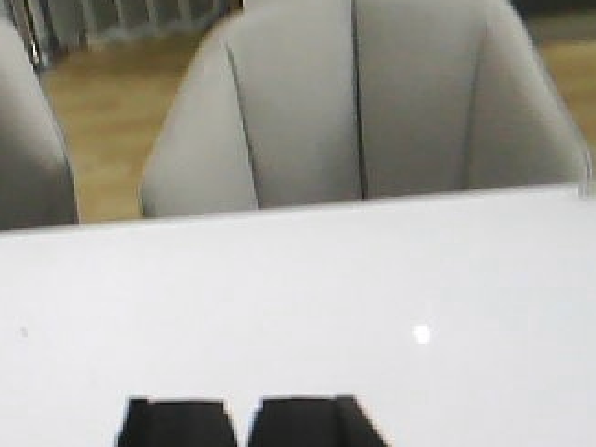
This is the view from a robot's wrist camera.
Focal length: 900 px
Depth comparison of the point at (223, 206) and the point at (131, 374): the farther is the point at (223, 206).
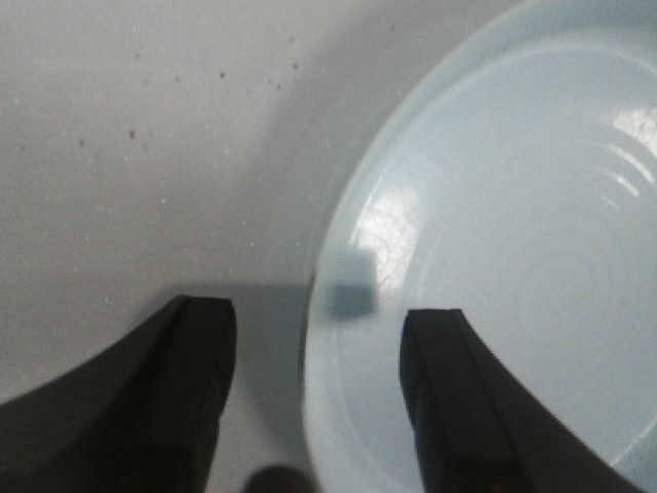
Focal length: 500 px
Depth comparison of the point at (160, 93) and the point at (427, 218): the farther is the point at (427, 218).
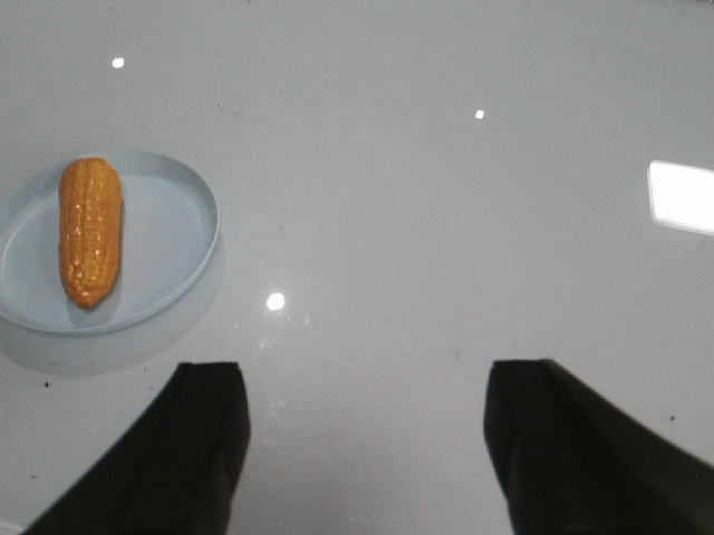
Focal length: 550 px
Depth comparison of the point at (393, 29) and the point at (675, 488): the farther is the point at (393, 29).
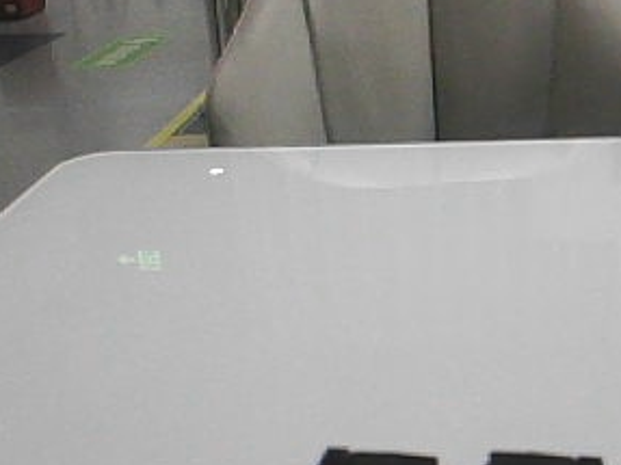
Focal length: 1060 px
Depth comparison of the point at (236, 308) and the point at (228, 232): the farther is the point at (228, 232).
